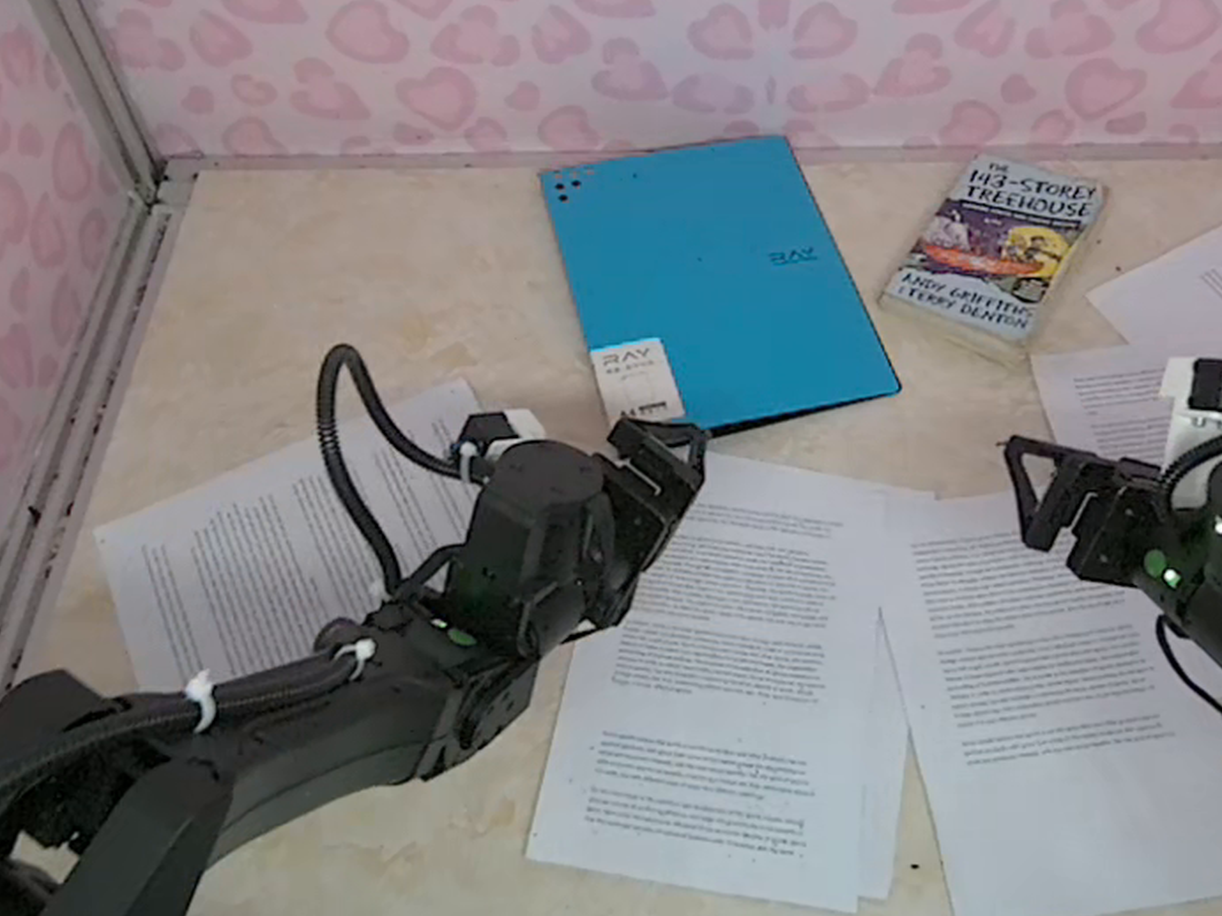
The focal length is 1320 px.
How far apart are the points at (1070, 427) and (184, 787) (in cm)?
76.1
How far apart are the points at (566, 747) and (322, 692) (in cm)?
34.8
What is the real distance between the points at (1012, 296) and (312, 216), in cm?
62.6
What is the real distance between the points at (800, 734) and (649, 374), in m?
0.304
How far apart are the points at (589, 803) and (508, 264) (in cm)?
47.6
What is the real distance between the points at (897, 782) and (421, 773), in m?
0.364
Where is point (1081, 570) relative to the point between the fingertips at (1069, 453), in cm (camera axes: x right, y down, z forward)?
-2.0, 5.3, -10.0
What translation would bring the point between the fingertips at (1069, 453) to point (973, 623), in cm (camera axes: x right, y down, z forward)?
-4.7, 13.1, 7.6
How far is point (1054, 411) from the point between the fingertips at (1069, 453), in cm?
19.8
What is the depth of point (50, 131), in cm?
113.0
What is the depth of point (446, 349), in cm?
109.6
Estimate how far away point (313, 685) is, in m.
0.576
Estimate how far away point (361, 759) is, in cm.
58.6
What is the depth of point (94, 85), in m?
1.179
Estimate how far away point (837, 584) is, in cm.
96.1
